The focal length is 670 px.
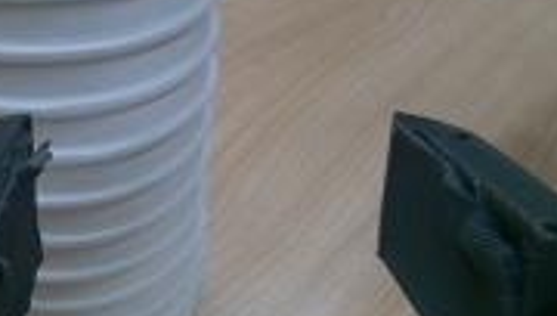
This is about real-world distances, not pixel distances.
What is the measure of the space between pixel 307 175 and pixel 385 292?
0.067 meters

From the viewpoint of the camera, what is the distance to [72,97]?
14.4 cm

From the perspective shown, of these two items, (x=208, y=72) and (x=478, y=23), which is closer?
(x=208, y=72)

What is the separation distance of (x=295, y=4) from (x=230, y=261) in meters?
0.222

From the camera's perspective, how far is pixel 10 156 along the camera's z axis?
0.282 ft

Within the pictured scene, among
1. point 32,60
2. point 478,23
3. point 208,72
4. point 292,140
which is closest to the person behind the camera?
point 32,60

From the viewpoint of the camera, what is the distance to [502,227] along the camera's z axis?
84 millimetres

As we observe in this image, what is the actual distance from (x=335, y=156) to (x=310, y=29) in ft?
0.386

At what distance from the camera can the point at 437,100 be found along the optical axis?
371 mm

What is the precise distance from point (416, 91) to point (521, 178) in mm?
291

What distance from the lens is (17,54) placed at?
0.132 m

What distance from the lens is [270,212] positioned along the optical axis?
0.289 metres

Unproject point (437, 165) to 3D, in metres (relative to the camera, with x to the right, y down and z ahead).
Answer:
(0.020, 0.001, 0.094)

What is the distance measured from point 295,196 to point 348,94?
3.47 inches

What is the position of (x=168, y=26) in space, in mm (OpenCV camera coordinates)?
(-25, -30, 148)

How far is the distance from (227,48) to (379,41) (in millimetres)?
91

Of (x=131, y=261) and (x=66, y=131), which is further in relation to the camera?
(x=131, y=261)

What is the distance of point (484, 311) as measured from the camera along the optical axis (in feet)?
0.275

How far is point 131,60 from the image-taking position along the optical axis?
0.482ft

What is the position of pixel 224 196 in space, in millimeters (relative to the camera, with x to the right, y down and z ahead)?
(-24, 16, 291)

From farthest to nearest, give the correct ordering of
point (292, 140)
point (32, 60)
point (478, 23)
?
point (478, 23) → point (292, 140) → point (32, 60)

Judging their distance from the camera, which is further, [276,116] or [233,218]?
[276,116]

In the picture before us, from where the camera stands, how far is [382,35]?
1.371 ft
